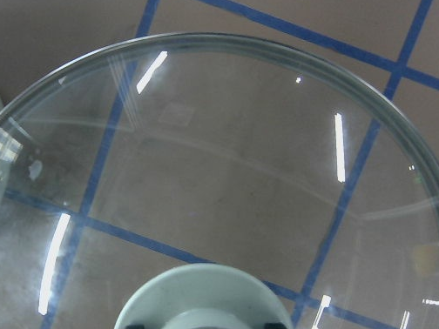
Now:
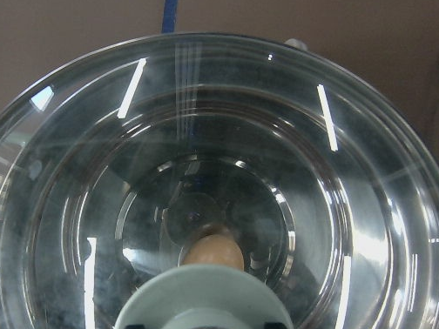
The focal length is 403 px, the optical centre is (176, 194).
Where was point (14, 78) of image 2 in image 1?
out of view
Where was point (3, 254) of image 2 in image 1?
out of view
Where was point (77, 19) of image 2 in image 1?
out of view
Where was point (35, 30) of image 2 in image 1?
out of view
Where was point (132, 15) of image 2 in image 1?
out of view
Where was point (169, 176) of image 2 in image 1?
out of view
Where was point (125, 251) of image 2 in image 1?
out of view
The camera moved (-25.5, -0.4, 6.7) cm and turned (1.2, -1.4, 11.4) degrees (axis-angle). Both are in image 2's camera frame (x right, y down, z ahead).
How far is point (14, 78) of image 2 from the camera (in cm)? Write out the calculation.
In image 1: out of view, so can't triangulate
Estimated depth ~ 33.4 cm
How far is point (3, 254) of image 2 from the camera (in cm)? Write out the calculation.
In image 1: out of view, so can't triangulate
Estimated depth ~ 21.4 cm
